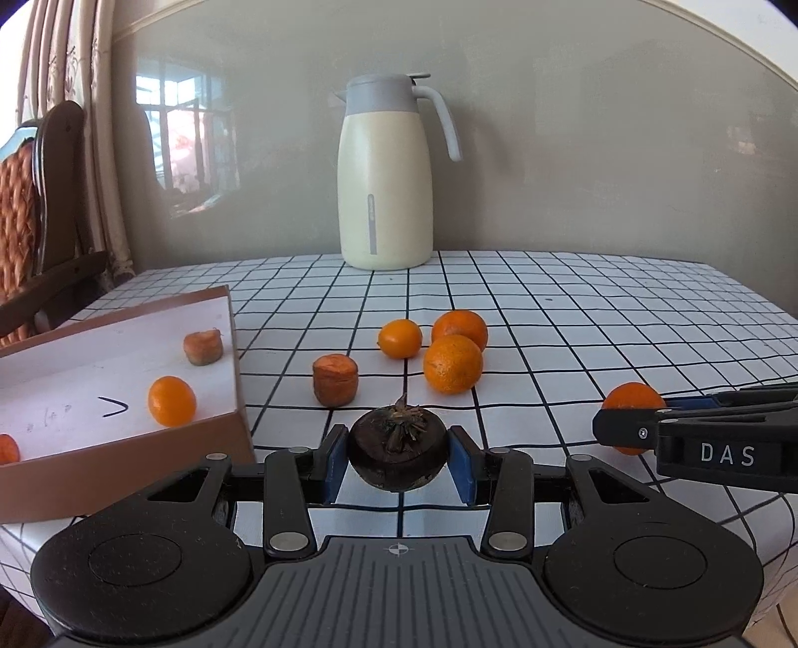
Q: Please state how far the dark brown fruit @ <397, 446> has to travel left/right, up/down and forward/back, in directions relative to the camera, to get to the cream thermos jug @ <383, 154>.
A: Left 1.9 cm; up 27.6 cm; forward 29.3 cm
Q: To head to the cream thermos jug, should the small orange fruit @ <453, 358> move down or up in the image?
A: Up
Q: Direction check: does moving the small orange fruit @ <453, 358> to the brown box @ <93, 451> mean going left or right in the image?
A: Left
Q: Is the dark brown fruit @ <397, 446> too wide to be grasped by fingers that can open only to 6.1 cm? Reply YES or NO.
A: NO
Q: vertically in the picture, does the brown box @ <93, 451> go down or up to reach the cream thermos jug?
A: Up
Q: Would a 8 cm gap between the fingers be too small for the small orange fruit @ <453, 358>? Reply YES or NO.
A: NO
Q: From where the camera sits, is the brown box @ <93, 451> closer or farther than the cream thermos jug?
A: Closer
